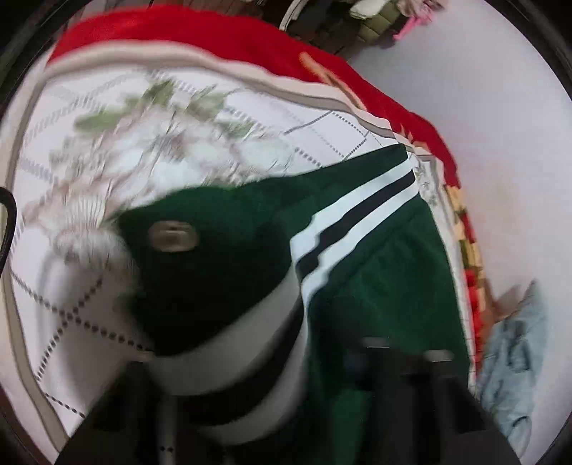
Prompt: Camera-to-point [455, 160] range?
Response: It's roughly 34.9 inches from the lens.

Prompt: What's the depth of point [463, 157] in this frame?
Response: Depth: 33.4 inches.

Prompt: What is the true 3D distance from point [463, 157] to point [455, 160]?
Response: My estimate is 1.9 inches.

